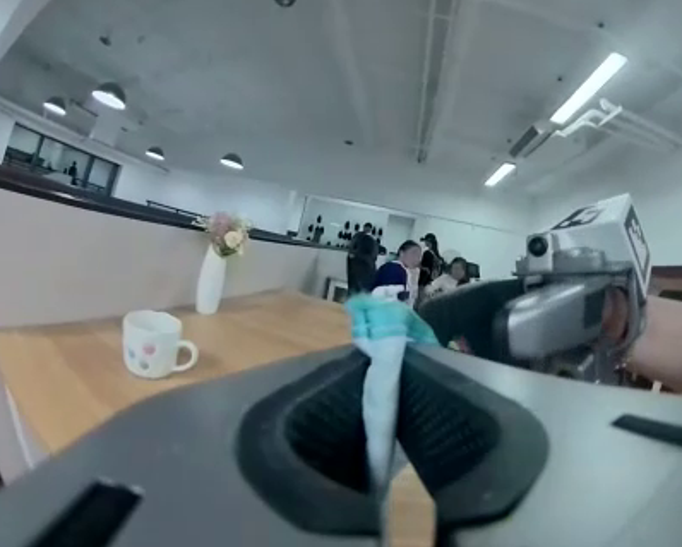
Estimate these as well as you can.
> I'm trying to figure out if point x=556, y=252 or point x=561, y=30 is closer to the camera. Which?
Point x=556, y=252, I think.
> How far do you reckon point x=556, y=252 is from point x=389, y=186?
Close to 5.36 metres.
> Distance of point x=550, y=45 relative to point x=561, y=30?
~0.23 metres
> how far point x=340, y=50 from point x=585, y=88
Close to 2.82 metres.
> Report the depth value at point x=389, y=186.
Point x=389, y=186 sits about 5.14 metres away.
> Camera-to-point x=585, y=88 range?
About 1.27 metres from the camera.
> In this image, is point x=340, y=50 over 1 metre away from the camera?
Yep.
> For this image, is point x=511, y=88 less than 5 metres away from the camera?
Yep.
